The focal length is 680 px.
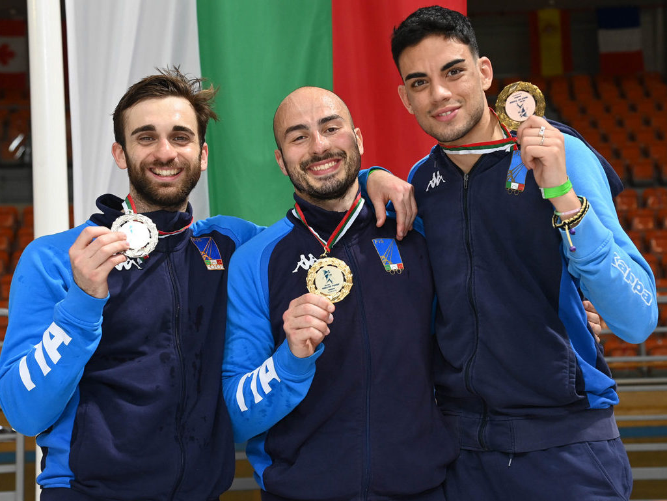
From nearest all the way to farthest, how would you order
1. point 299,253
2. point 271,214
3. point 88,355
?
point 88,355 → point 299,253 → point 271,214

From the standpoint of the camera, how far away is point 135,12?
9.16 ft

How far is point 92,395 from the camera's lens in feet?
6.65

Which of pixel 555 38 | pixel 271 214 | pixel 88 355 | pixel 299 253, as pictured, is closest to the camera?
pixel 88 355

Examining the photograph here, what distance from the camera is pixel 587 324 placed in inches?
82.5

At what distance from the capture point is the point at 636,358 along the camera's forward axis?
524cm

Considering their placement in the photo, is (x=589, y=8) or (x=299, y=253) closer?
(x=299, y=253)

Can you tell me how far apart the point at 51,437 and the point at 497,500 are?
1330 mm

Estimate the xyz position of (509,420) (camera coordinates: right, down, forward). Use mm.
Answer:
(518, 500, 2014)

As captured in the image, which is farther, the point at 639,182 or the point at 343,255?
the point at 639,182

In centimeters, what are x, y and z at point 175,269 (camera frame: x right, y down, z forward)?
(-50, 6, 216)

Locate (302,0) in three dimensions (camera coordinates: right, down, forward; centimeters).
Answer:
(-13, -108, 296)

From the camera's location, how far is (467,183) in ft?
7.06

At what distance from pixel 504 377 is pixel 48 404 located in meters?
1.30

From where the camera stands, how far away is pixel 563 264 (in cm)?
204

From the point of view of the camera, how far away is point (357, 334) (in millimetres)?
2099

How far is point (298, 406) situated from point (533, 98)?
3.86 ft

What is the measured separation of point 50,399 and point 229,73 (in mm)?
1564

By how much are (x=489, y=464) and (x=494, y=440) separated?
0.26ft

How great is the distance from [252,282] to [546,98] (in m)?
14.8

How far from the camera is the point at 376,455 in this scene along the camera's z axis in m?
2.00

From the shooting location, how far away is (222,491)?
214cm
